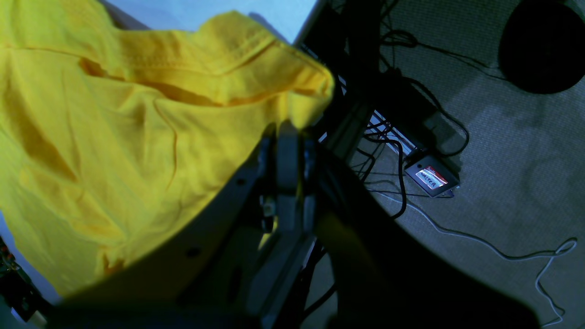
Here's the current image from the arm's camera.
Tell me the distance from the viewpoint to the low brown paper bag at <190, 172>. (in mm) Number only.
low brown paper bag not visible
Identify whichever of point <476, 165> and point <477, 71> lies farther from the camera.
point <476, 165>
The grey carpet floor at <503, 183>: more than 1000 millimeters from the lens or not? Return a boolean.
false
